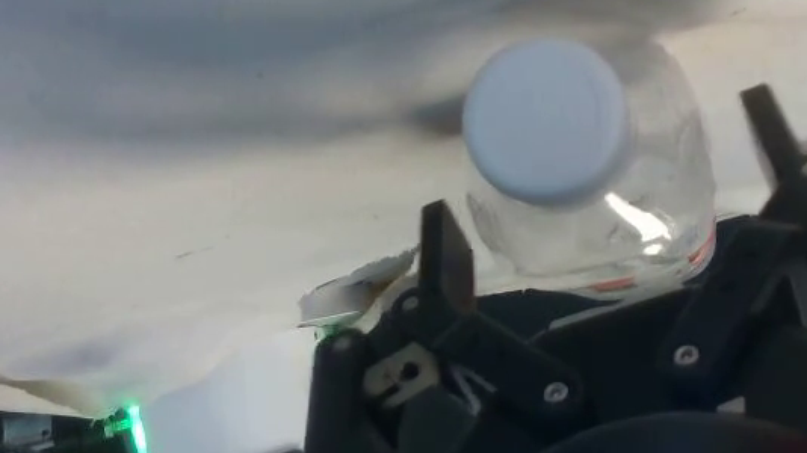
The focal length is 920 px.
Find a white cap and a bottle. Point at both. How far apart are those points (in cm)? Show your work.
White cap: at (546, 110), depth ≈ 17.1 cm
Bottle: at (593, 191), depth ≈ 17.6 cm
Difference in the image plane ≈ 1.7 cm
Depth difference = 17.6 − 17.1 = 0.5 cm
Straight-line distance = √(difference in the image plane² + depth difference²) = √(1.7² + 0.5²) = 1.8 cm
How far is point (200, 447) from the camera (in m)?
0.627
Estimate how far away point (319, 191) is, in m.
0.326
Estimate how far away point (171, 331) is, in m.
0.555
